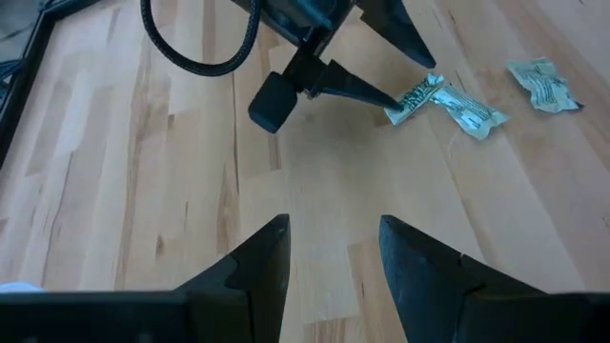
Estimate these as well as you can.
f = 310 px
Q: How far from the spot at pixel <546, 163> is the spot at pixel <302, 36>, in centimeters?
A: Roughly 19.3cm
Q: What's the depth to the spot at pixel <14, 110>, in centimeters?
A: Roughly 45.6cm
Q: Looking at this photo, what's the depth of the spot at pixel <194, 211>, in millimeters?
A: Roughly 287mm
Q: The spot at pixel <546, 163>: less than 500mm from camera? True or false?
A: True
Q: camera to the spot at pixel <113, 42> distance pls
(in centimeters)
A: Roughly 46.2cm
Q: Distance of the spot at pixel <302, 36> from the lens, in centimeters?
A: Roughly 22.4cm
